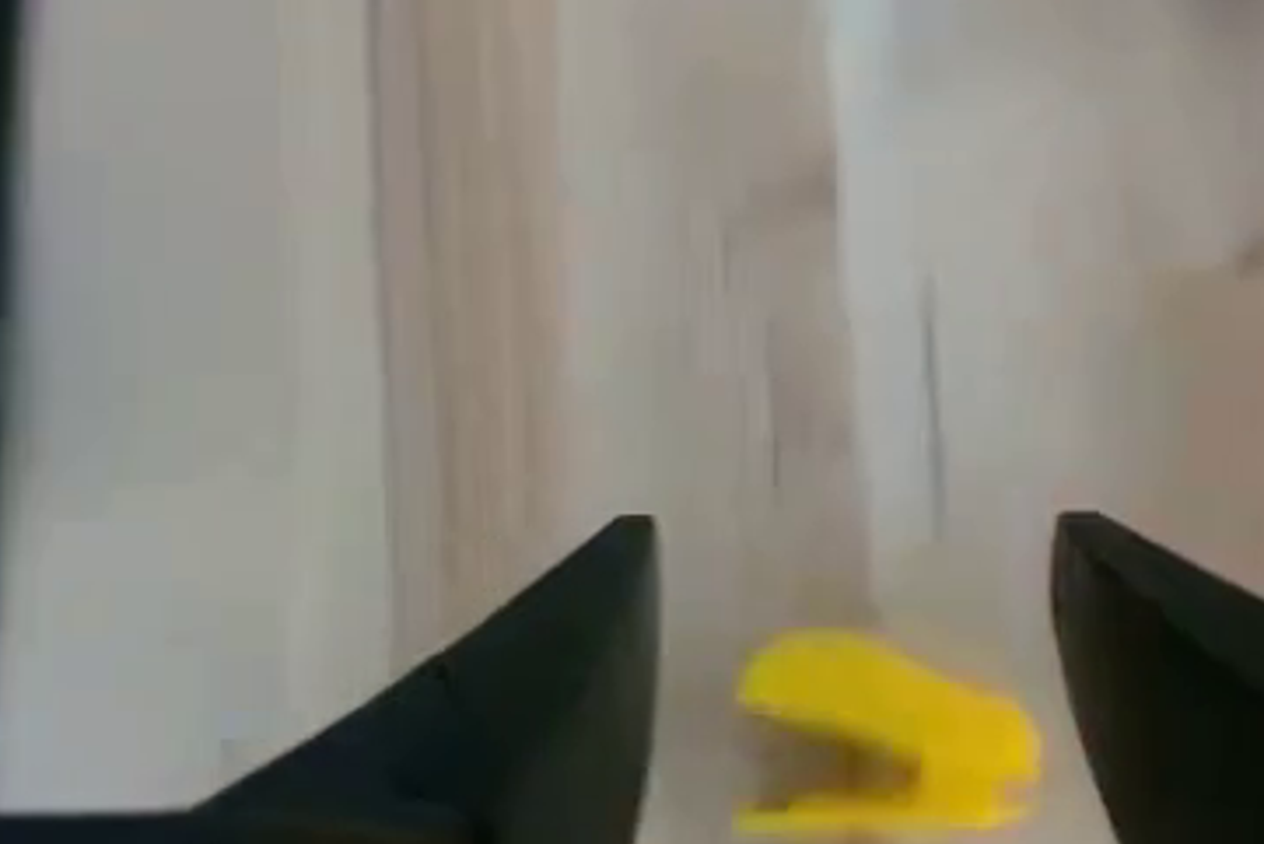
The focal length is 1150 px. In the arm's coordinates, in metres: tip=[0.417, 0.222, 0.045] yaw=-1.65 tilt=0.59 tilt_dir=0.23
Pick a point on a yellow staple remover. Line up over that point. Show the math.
Yellow staple remover: at (884, 733)
Spot straight below the gripper: (925, 589)
Offset right in the image ~ -0.005 m
Offset up in the image ~ -0.018 m
Image right, in the arm's axes = (cos(yaw), sin(yaw)) = (cos(-1.65), sin(-1.65)) = (-0.079, -0.997)
Image up, in the arm's axes = (-sin(yaw), cos(yaw)) = (0.997, -0.079)
Move = offset right * image right + offset up * image up = -0.005 * (-0.079, -0.997) + (-0.018) * (0.997, -0.079) = (-0.018, 0.006) m
Goal = tip + move = (0.417, 0.222) + (-0.018, 0.006) = (0.399, 0.228) m
Length of the move = sqrt((-0.018)**2 + 0.006**2) = 0.019 m
Lined up before the move (within 0.02 m)? 0.019 < 0.02, so yes
